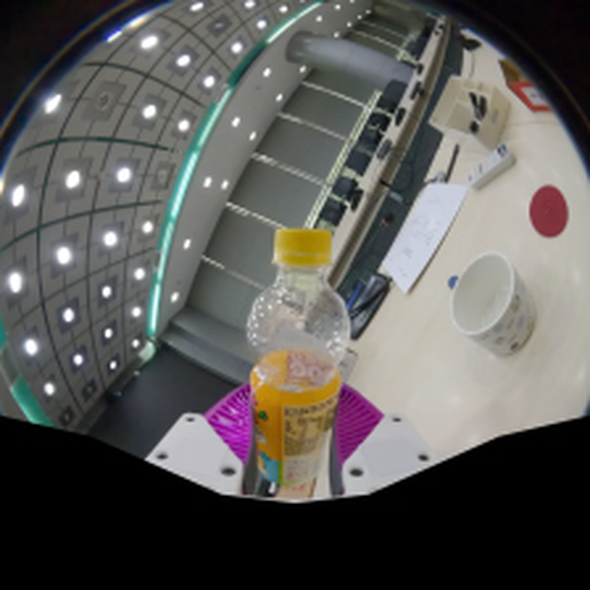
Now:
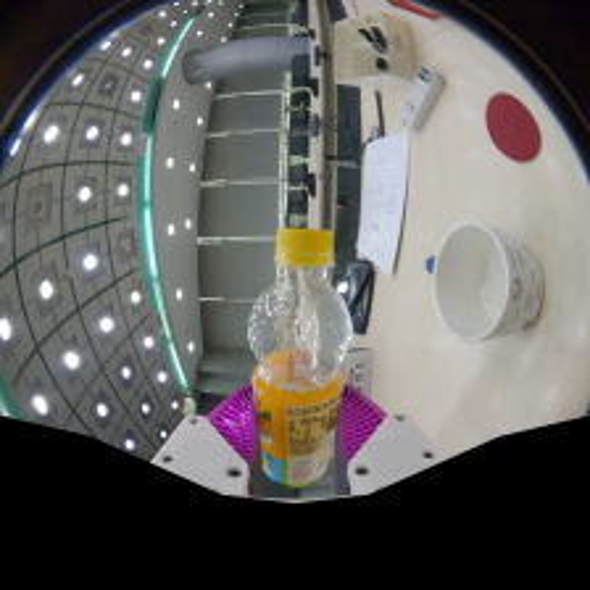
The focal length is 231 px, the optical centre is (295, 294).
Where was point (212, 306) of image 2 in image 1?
[209, 269]
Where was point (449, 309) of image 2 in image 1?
[459, 314]
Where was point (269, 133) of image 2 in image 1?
[335, 138]
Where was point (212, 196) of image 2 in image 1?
[257, 169]
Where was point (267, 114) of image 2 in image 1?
[341, 120]
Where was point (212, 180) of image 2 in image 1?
[264, 155]
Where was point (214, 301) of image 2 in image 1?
[214, 266]
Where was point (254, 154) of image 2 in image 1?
[313, 150]
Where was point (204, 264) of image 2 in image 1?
[221, 228]
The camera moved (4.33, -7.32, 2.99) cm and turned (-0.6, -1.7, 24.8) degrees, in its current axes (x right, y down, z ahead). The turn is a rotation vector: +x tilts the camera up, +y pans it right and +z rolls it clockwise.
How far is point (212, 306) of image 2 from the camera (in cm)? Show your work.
Match in image 1: (209, 269)
Lens distortion: small
Corrected for the turn = (209, 269) rotated by (0.6, 1.7, -24.8) degrees = (213, 303)
Parallax in y = 303 - 306 = -3 px, too small to triangulate
Estimated depth: about 531.9 cm
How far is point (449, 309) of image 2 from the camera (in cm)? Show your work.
Match in image 1: (459, 314)
Lens distortion: too large to triangulate
Estimated depth: about 17.1 cm
